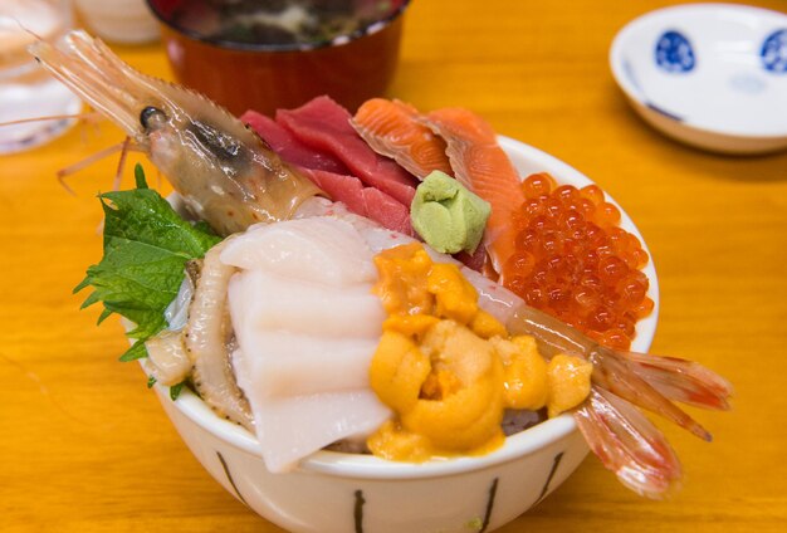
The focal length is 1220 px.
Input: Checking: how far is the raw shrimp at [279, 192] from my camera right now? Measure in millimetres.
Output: 308 millimetres
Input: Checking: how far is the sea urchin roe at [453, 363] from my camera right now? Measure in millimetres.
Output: 253 millimetres
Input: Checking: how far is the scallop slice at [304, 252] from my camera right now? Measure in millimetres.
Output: 266 millimetres
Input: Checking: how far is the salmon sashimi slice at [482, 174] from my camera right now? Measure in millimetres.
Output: 317 millimetres
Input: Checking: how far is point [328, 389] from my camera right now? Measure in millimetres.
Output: 254 millimetres
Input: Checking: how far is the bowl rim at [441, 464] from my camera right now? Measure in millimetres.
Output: 245 millimetres
